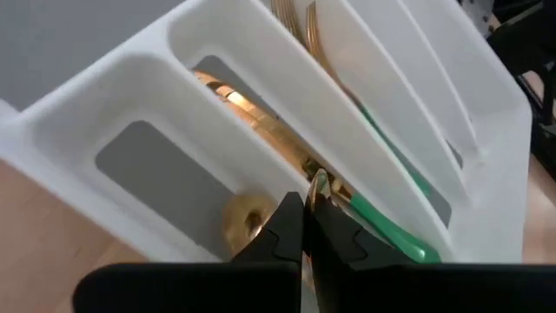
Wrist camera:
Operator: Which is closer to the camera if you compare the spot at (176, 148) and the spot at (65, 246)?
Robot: the spot at (65, 246)
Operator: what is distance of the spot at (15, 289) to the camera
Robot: approximately 4.1in
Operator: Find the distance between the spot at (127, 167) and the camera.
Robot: approximately 5.1in
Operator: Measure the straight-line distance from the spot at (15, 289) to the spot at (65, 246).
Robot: approximately 0.8in
